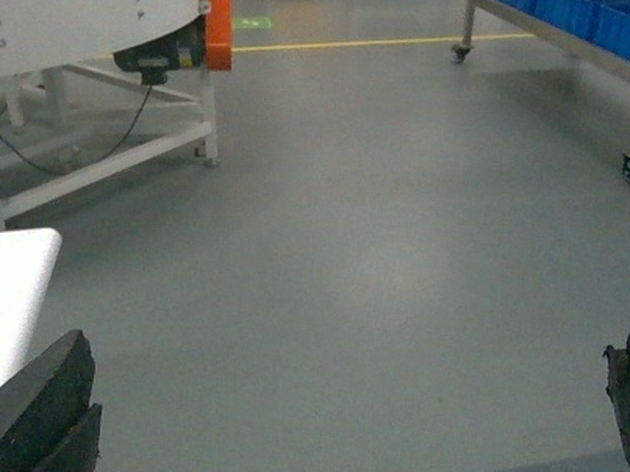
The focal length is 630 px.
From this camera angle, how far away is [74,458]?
9.2cm

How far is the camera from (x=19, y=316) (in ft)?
1.665

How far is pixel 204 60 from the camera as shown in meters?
2.139

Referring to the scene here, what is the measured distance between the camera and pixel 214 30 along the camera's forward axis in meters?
2.048

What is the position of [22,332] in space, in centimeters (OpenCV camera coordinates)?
(-23.3, 7.7, 50.1)

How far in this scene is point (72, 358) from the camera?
3.56 inches

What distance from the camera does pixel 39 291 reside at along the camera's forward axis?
548 mm

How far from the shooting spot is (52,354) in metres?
0.088

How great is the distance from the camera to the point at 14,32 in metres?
1.450

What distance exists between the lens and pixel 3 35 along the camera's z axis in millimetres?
1438
